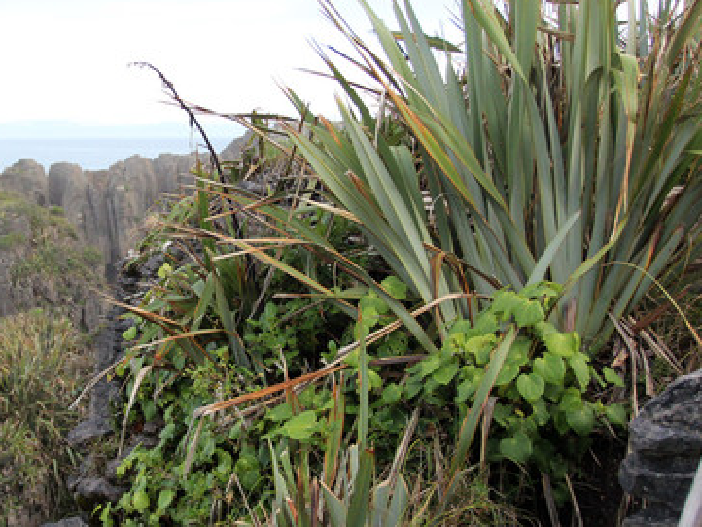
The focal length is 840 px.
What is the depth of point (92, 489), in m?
4.215
